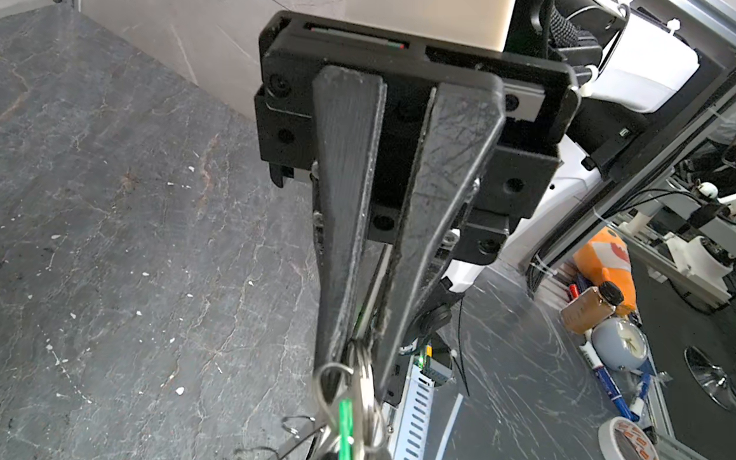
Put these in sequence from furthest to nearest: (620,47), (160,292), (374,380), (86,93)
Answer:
(86,93)
(160,292)
(620,47)
(374,380)

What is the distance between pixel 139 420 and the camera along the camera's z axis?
40.8cm

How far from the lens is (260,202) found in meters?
0.668

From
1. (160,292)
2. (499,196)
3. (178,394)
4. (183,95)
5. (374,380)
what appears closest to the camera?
(374,380)

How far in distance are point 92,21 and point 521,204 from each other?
2.903 ft

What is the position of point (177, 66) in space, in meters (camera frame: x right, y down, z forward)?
(-0.377, -0.301, 0.834)

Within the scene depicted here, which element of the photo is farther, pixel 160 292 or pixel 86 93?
pixel 86 93

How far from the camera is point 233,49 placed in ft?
2.591

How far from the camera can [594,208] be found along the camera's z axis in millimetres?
751

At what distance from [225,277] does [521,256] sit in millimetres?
579

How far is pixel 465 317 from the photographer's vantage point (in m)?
0.707

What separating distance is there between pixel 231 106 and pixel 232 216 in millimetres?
327

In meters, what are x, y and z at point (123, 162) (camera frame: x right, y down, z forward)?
(-0.346, -0.089, 0.593)

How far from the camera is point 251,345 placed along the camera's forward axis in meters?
0.510

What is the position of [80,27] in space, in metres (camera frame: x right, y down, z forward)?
(-0.504, -0.330, 0.735)

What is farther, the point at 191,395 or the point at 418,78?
the point at 191,395

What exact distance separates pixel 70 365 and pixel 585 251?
35.82 inches

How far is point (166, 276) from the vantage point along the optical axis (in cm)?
51.6

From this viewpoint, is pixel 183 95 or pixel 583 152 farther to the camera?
pixel 183 95

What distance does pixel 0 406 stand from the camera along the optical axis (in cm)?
36.6

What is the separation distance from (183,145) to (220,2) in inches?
10.33

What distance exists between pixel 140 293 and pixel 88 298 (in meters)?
0.051

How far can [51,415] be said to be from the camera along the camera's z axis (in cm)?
37.8
